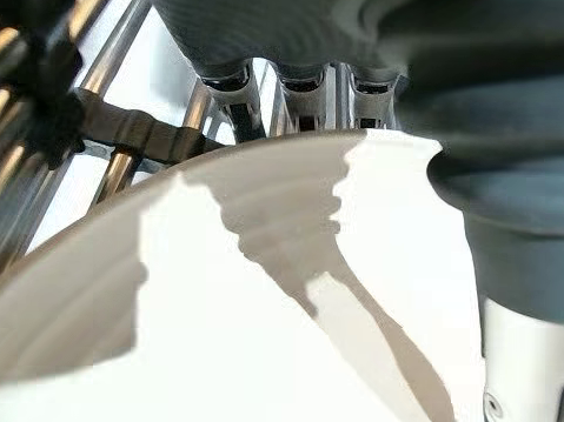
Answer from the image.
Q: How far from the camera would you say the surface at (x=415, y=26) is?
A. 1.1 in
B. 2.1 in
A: B
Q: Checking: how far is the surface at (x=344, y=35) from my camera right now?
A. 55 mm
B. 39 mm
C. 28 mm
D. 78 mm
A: D
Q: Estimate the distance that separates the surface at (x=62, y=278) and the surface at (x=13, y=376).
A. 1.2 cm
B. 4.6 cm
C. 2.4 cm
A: C
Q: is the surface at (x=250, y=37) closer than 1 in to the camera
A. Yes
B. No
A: B
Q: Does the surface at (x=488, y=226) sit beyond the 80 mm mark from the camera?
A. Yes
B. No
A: B
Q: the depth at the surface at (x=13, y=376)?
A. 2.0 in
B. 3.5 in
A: B
